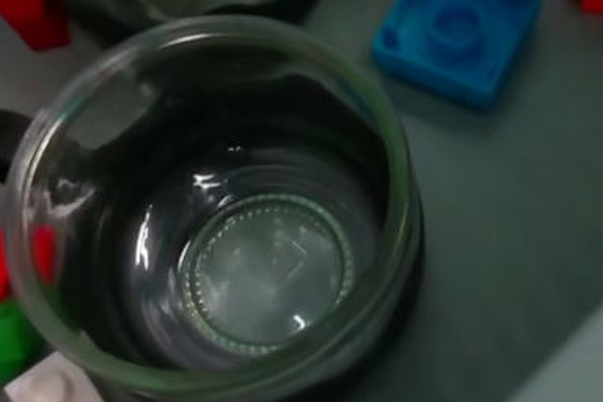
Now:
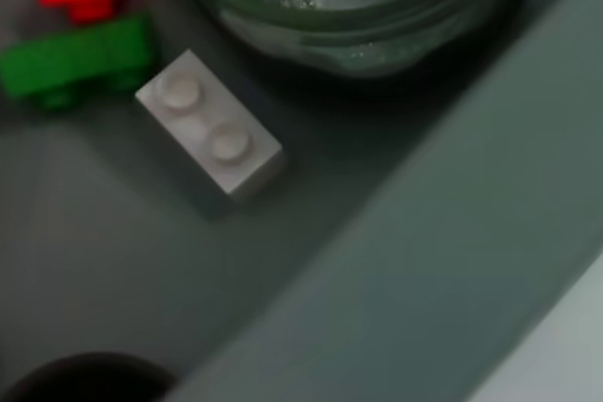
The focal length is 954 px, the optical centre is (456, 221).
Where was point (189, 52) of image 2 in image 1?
[58, 353]
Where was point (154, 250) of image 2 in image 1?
out of view
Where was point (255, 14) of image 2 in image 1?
[92, 367]
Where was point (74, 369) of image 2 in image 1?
out of view
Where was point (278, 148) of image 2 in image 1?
out of view
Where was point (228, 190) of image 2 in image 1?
out of view
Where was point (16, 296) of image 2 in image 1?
out of view
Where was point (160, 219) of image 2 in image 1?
out of view
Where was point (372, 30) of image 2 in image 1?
[208, 391]
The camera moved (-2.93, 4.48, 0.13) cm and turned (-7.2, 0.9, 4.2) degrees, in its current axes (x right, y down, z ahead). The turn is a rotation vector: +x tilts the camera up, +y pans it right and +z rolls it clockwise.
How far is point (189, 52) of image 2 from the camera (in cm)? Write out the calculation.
Match in image 1: (58, 353)
Lens distortion: small
With the camera's turn undone = (58, 353) rotated by (7.2, -0.9, -4.2) degrees = (51, 262)
Disparity in y = 262 − 52 = 210 px
Pixels from centre = 262 − 221 = 41 px
Depth = (focal length × move down − pixels from centre × move ahead) / disparity = (954 × 4.48 − 41 × 0.13) / 210 = (4273.92 − 5.33) / 210 = 4268.59 / 210 = 20.3 cm
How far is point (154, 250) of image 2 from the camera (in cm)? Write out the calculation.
Match in image 1: out of view, so can't triangulate
Depth ≈ 21.1 cm
